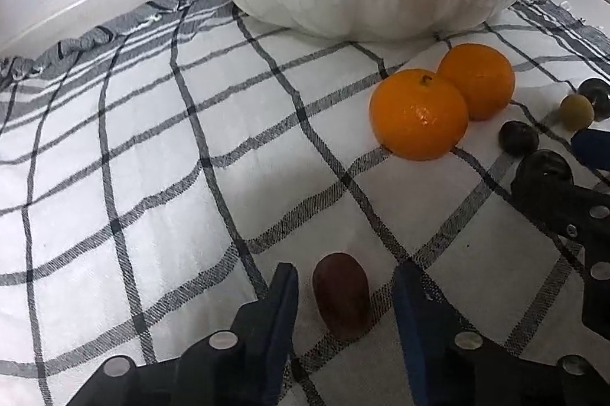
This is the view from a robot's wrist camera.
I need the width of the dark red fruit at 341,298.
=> 19 mm
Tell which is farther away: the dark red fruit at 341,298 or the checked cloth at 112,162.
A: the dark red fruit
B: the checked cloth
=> B
